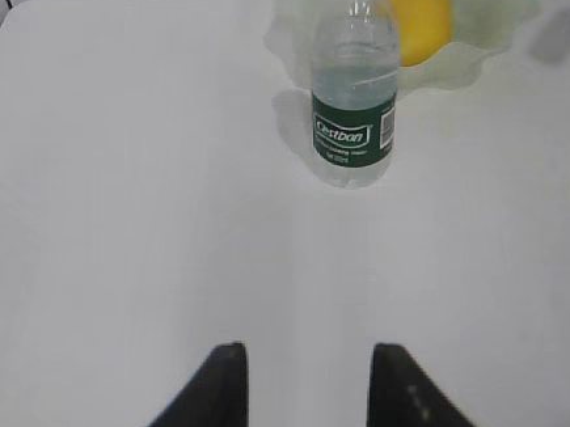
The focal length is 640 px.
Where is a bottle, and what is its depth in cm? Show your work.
Location: (354, 58)
Edge pixels: (312, 62), (399, 62)
Size in the image = 399 − 312 = 87 px
Physical size ≈ 5.4 cm
Depth = focal length × physical size ÷ size in the image = 640 × 5.4 ÷ 87 = 39.7 cm
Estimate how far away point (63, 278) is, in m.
0.43
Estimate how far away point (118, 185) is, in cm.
48.8
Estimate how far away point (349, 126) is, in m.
0.43
